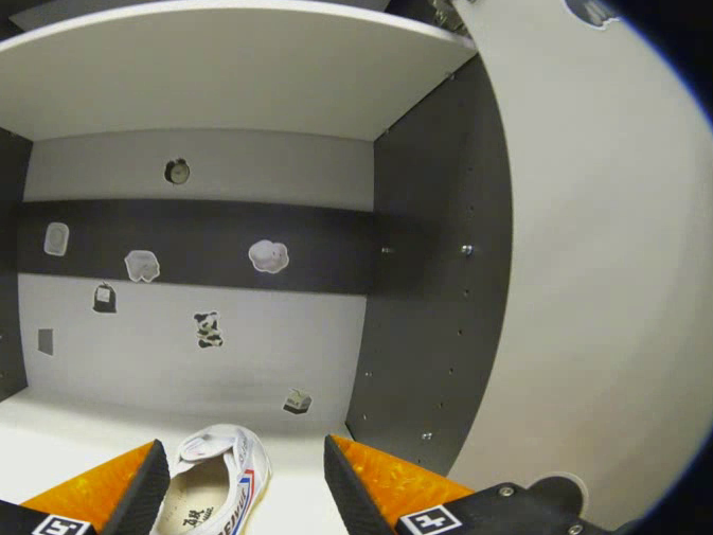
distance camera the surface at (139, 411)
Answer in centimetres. 36.1 centimetres
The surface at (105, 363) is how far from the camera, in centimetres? 34.8 centimetres
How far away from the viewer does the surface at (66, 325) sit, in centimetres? 32.8 centimetres
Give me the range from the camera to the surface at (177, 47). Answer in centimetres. 18.8 centimetres
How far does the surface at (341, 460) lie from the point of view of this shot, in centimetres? 12.2 centimetres
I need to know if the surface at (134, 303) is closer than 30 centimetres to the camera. no
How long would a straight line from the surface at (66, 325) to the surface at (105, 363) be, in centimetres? 8.5 centimetres
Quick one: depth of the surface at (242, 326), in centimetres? 40.0 centimetres
